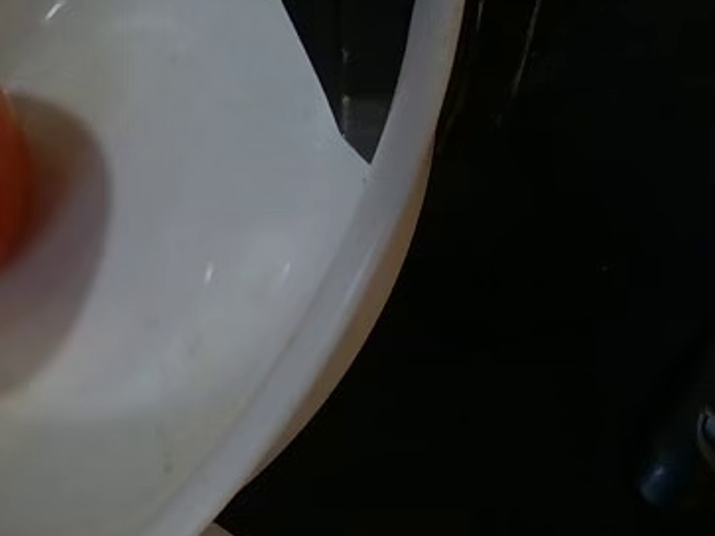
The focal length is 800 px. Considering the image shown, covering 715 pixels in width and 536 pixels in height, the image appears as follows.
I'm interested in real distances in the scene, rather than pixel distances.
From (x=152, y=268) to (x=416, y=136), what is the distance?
84 mm

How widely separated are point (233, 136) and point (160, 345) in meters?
0.04

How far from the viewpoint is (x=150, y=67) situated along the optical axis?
0.491ft

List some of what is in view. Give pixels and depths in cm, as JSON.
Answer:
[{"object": "smooth white ceramic bowl", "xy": [111, 345], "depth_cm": 14.2}]

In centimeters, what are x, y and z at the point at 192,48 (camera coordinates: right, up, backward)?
(-3.1, 4.1, -14.7)

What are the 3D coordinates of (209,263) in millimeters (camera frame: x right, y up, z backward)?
(-25, 1, -134)

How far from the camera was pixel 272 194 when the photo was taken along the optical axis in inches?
5.11

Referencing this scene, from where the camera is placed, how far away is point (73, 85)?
0.16m

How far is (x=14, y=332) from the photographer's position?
147 mm

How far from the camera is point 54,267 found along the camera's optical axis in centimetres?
15.0

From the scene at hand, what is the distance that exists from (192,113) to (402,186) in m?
0.08

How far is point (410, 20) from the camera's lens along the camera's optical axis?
0.07 m

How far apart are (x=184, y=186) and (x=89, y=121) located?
2.9cm

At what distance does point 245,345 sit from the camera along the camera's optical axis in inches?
4.99

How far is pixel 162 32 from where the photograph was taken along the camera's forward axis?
15.0 cm
